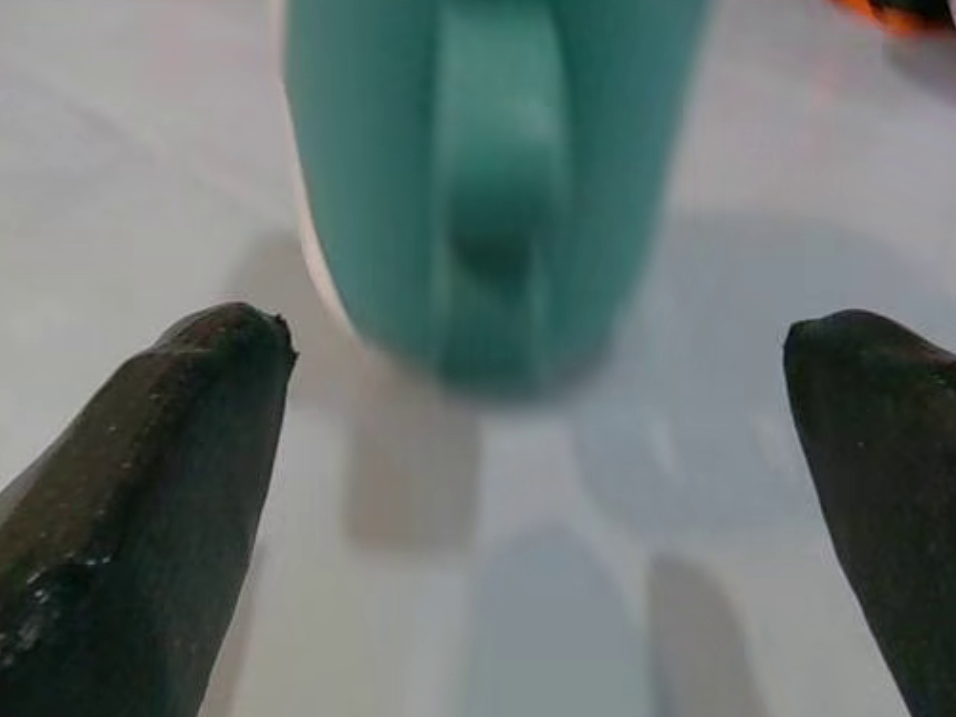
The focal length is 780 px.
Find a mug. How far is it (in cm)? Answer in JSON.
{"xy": [493, 20], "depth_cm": 10.7}
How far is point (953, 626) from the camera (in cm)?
6.9
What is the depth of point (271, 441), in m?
0.10
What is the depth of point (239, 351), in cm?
8.4
